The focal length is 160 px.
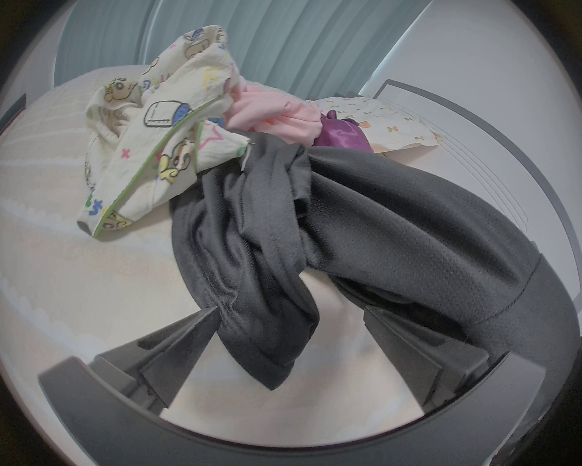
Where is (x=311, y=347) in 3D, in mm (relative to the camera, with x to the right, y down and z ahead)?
(15, 82, 97)

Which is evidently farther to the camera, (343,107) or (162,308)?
(343,107)

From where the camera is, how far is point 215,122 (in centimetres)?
10.9

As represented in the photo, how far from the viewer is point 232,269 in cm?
9.1

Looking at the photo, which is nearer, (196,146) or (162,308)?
(162,308)

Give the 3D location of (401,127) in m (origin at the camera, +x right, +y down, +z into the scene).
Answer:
(0.431, -0.409, 0.459)

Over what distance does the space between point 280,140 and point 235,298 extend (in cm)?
13.2

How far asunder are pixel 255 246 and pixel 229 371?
3.10 inches

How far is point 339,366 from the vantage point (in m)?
0.10

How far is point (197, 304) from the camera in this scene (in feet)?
0.28

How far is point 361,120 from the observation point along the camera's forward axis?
20.12 inches

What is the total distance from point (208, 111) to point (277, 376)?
0.19 meters

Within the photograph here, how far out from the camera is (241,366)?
0.242 ft

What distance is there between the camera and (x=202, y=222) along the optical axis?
0.337ft

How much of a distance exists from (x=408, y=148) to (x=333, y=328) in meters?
0.83

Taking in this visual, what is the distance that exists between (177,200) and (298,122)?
15.1 centimetres

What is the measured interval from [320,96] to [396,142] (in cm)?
106.3

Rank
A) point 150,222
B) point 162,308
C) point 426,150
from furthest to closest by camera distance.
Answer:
point 426,150 → point 150,222 → point 162,308

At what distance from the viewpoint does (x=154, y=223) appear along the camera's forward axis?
96 mm

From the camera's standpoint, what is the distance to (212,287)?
0.286 feet

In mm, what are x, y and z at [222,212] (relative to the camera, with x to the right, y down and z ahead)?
(-48, -14, 104)

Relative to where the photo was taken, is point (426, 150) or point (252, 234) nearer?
point (252, 234)

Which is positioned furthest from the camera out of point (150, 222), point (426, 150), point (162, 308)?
point (426, 150)
